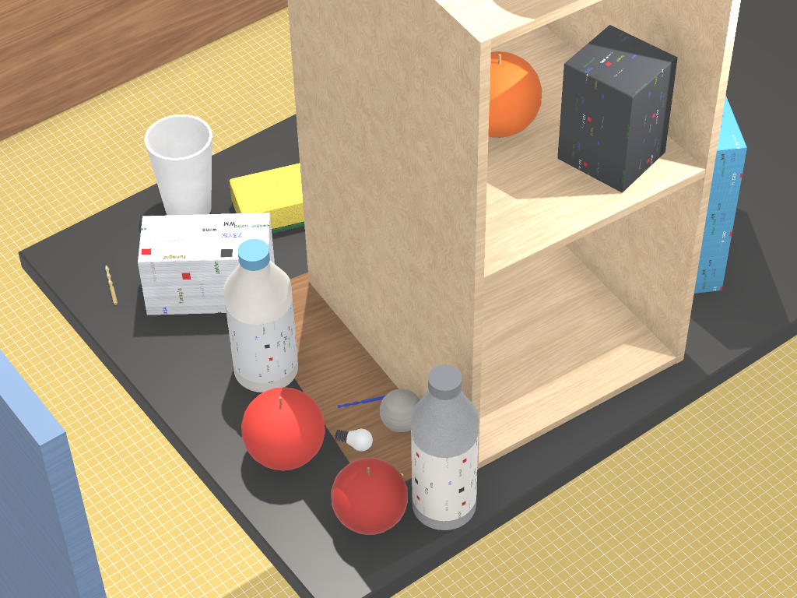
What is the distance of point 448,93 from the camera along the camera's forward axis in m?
1.410

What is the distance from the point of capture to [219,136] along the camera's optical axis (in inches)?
126.95

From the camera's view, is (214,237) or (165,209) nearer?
(214,237)

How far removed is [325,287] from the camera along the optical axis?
1859 mm

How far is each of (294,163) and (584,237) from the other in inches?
14.27

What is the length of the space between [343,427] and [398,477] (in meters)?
0.131

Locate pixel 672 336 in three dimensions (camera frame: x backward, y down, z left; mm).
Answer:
(-1796, 38, -277)

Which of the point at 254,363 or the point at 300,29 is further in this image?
the point at 254,363

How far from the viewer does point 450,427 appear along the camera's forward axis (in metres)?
1.576

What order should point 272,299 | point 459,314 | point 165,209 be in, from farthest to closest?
point 165,209 > point 272,299 > point 459,314

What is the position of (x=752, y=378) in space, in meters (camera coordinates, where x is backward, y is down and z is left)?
(-2.821, 0.126, -0.563)

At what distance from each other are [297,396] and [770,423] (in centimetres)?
125.9

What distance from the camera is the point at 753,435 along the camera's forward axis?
274.3cm

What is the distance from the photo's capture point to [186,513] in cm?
265.9

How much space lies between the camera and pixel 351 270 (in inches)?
69.71

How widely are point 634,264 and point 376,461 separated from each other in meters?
0.351

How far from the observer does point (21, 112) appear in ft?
10.531

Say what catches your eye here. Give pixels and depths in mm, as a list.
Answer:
- bulb [356,438]: 1728 mm
- box [194,258]: 1809 mm
